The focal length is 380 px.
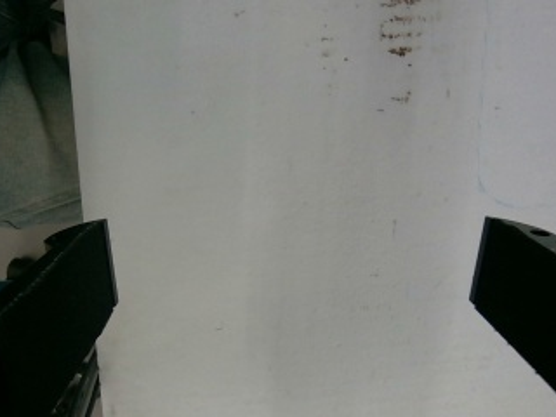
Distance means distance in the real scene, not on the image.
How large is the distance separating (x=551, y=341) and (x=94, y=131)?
10.93 inches

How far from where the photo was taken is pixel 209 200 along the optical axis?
0.918ft

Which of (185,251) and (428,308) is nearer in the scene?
(185,251)

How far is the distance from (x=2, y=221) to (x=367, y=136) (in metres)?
0.347

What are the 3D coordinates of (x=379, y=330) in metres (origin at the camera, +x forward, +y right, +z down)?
(0.309, 0.081, 0.098)

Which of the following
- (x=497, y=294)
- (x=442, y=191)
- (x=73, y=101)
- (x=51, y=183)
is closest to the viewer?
(x=497, y=294)

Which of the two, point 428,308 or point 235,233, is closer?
point 235,233

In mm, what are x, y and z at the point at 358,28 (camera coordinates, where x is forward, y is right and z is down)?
(272, 57, -128)

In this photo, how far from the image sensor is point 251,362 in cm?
30.3

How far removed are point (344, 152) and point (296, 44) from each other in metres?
0.085

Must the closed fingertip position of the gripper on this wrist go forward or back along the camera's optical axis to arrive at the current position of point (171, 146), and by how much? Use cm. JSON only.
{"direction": "forward", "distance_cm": 15.9}

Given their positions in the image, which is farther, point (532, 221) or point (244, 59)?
point (532, 221)

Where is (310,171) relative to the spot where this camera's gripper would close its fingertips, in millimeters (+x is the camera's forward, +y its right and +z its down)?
(171, 22, -34)

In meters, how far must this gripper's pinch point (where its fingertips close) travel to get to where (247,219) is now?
0.174

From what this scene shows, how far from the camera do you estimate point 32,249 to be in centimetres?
90.2

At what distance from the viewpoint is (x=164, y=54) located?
263 mm

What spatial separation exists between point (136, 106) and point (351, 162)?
0.163 m

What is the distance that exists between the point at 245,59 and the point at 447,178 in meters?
0.174

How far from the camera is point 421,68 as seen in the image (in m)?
0.280

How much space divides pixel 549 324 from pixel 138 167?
25.5cm

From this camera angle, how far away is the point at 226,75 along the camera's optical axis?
0.268 meters

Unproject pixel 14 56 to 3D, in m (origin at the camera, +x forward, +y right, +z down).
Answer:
(0.355, -0.262, -0.152)

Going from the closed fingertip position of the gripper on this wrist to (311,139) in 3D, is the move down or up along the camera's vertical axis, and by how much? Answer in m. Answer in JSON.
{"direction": "up", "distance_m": 0.057}

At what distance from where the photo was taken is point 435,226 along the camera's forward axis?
0.299 meters

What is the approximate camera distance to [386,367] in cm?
31.4

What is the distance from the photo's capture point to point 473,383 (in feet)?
1.062

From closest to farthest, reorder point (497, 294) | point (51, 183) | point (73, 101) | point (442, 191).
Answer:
1. point (497, 294)
2. point (73, 101)
3. point (442, 191)
4. point (51, 183)
